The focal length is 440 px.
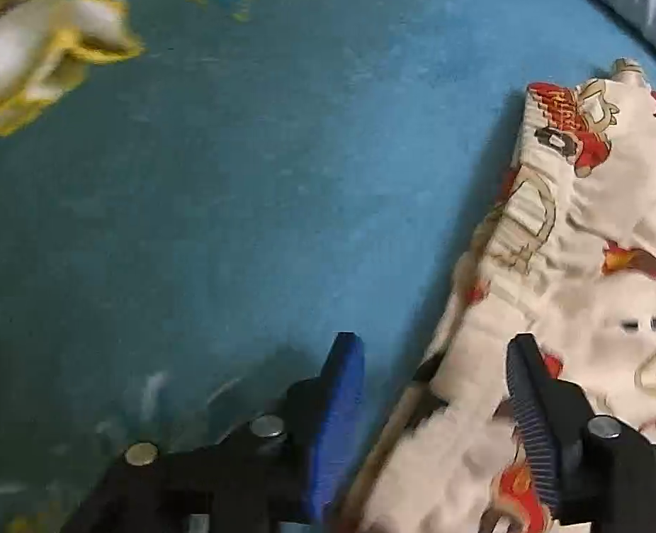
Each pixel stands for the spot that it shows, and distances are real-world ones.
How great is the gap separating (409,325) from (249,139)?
88mm

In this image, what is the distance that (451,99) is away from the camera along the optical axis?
0.176 m

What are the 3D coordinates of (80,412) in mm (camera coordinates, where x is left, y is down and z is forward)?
(83, 48, 119)

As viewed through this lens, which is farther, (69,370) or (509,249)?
(509,249)

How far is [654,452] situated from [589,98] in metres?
0.165

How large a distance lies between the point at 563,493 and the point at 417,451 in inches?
2.93

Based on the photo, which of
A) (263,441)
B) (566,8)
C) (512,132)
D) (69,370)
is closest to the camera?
(263,441)

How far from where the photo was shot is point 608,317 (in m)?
0.149

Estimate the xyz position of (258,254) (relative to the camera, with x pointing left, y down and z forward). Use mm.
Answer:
(23, -4, 145)

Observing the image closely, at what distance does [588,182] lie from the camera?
155mm

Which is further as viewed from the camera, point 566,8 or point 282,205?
point 566,8

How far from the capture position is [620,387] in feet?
0.488

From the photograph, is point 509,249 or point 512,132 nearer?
point 509,249

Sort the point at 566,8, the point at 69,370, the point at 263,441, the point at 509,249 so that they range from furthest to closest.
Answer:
1. the point at 566,8
2. the point at 509,249
3. the point at 69,370
4. the point at 263,441

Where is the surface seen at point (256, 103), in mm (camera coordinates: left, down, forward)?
(29, -59, 154)

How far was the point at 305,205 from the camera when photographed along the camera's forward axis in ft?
0.498

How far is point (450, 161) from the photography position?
0.169m

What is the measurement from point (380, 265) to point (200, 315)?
0.214 ft

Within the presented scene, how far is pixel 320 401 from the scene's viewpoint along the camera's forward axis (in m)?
0.090

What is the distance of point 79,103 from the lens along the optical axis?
0.448ft

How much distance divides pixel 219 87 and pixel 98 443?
0.431 ft

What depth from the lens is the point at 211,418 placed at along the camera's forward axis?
0.131 m

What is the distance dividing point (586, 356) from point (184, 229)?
0.156 meters
